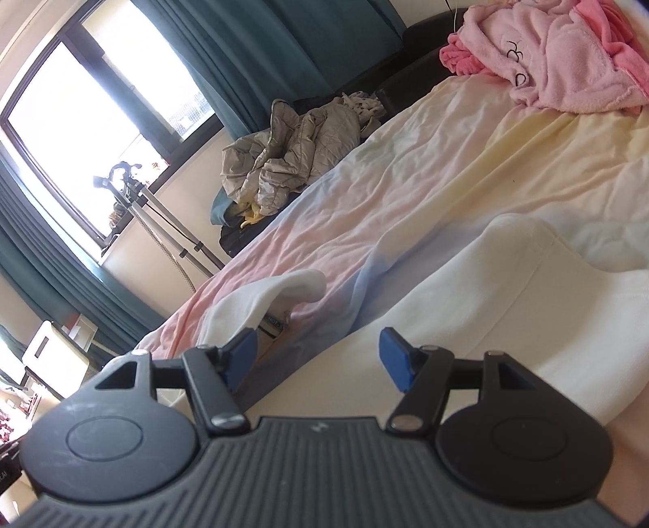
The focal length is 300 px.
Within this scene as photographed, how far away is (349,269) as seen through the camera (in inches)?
14.70

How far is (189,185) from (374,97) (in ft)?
3.568

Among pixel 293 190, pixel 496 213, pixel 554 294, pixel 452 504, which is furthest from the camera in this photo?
pixel 293 190

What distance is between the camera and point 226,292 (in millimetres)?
506

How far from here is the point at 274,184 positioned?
1.117 meters

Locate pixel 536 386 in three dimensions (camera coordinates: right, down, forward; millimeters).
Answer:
(59, 33, 60)

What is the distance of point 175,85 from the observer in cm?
140.9

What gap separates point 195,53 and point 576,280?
168.5cm

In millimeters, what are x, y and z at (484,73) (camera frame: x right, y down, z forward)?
(352, -398, 477)

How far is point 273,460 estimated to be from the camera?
0.045m

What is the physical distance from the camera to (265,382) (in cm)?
31.8

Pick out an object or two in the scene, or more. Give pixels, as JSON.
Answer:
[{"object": "sleeve", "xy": [283, 293]}]

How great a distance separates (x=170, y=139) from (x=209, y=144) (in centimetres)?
27.6

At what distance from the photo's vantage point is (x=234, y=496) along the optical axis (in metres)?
0.036

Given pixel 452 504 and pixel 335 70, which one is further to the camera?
pixel 335 70

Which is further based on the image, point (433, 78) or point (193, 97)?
point (193, 97)

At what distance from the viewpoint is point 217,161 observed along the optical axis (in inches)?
60.68

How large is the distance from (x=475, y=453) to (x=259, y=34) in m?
1.747
